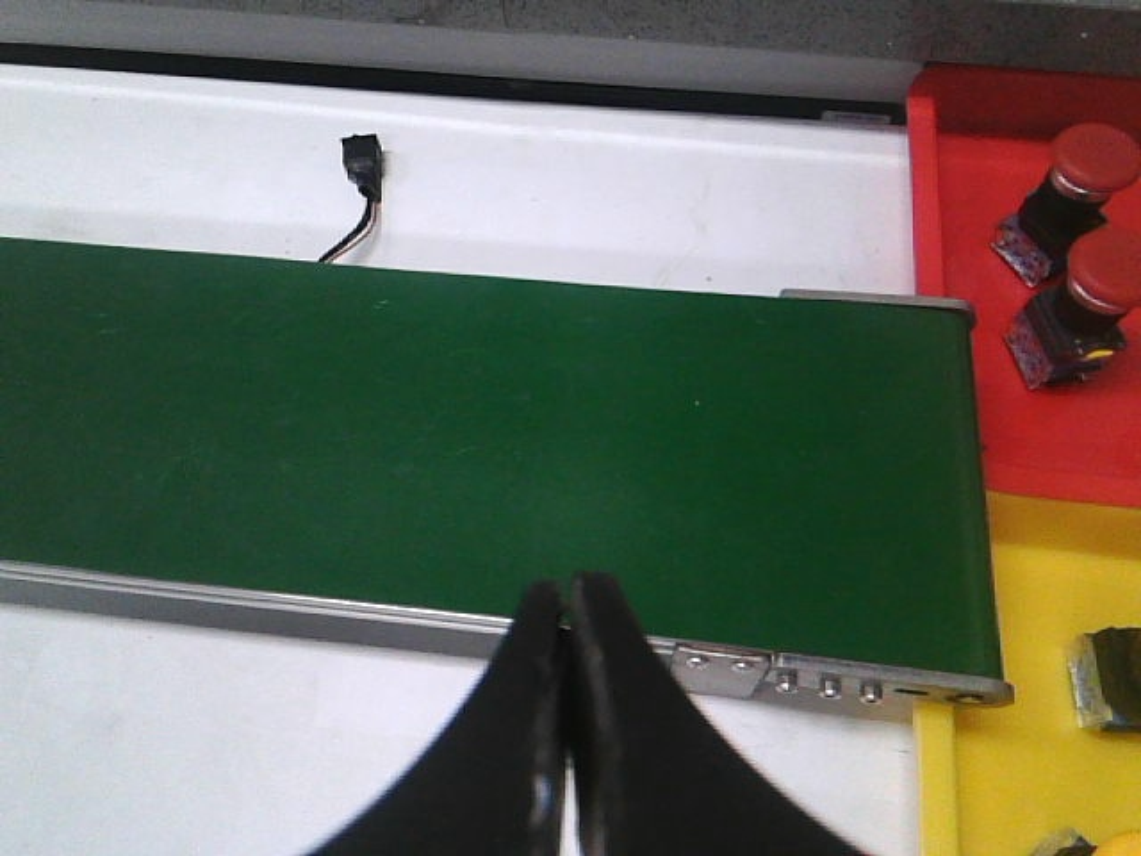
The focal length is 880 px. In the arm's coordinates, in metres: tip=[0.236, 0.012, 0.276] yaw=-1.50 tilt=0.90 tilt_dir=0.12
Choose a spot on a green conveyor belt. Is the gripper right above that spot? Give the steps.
Green conveyor belt: pixel (437, 441)
Spot straight below the gripper: (627, 818)
Error right in the picture ≈ -0.068 m
Error up in the picture ≈ 0.136 m
Picture right, in the arm's axes = (cos(yaw), sin(yaw)) = (cos(-1.50), sin(-1.50)) = (0.071, -0.997)
Picture up, in the arm's axes = (-sin(yaw), cos(yaw)) = (0.997, 0.071)
Move = error right · picture right + error up · picture up = -0.068 · (0.071, -0.997) + 0.136 · (0.997, 0.071) = (0.131, 0.077) m
New position = tip + move = (0.236, 0.012) + (0.131, 0.077) = (0.367, 0.089) m
Distance to move = √(0.131² + 0.077²) = 0.152 m
Lined up (within 0.02 m)? 0.152 ≥ 0.02, so no
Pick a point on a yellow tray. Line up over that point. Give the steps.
Yellow tray: pixel (1011, 774)
Spot straight below the gripper: (627, 818)
Error right in the picture ≈ 0.147 m
Error up in the picture ≈ 0.019 m
Picture right, in the arm's axes = (cos(yaw), sin(yaw)) = (cos(-1.50), sin(-1.50)) = (0.071, -0.997)
Picture up, in the arm's axes = (-sin(yaw), cos(yaw)) = (0.997, 0.071)
Move = error right · picture right + error up · picture up = 0.147 · (0.071, -0.997) + 0.019 · (0.997, 0.071) = (0.029, -0.145) m
New position = tip + move = (0.236, 0.012) + (0.029, -0.145) = (0.265, -0.133) m
Distance to move = √(0.029² + (-0.145)²) = 0.148 m
Lined up to begin with (within 0.02 m)? 0.148 ≥ 0.02, so no
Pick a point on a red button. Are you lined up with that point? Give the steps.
Red button: pixel (1095, 156)
Spot straight below the gripper: (627, 818)
Error right in the picture ≈ 0.218 m
Error up in the picture ≈ 0.256 m
Picture right, in the arm's axes = (cos(yaw), sin(yaw)) = (cos(-1.50), sin(-1.50)) = (0.071, -0.997)
Picture up, in the arm's axes = (-sin(yaw), cos(yaw)) = (0.997, 0.071)
Move = error right · picture right + error up · picture up = 0.218 · (0.071, -0.997) + 0.256 · (0.997, 0.071) = (0.271, -0.199) m
New position = tip + move = (0.236, 0.012) + (0.271, -0.199) = (0.507, -0.187) m
Distance to move = √(0.271² + (-0.199)²) = 0.336 m
Lined up (within 0.02 m)? 0.336 ≥ 0.02, so no
